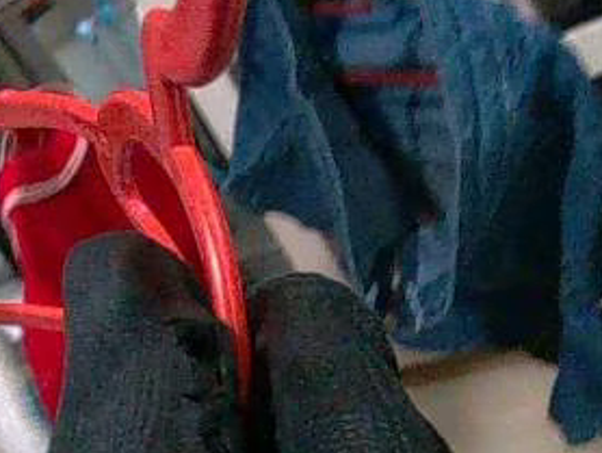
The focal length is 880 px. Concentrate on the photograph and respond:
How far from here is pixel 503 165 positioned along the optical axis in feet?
1.757

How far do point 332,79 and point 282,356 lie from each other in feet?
1.929

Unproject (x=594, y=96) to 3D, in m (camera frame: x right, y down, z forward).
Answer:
(0.160, -0.073, 0.518)

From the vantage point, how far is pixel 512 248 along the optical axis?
1.975 feet

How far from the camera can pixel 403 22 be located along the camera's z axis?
1.930 ft

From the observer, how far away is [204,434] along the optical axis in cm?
6.3

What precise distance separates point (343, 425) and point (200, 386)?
0.011 metres

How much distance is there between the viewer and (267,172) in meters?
0.797

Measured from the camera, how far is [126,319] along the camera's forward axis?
7.9 cm

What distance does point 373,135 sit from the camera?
681 millimetres

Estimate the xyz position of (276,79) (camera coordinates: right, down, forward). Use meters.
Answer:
(-0.022, -0.120, 0.719)

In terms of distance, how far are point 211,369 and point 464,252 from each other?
0.505 metres

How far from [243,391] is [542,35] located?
0.464m

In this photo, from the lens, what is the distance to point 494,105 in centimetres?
51.0

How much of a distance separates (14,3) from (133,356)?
637 millimetres

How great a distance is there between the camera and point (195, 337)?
2.93 inches

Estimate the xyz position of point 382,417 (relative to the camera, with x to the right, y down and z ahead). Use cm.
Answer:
(0.6, 1.4, 6.8)
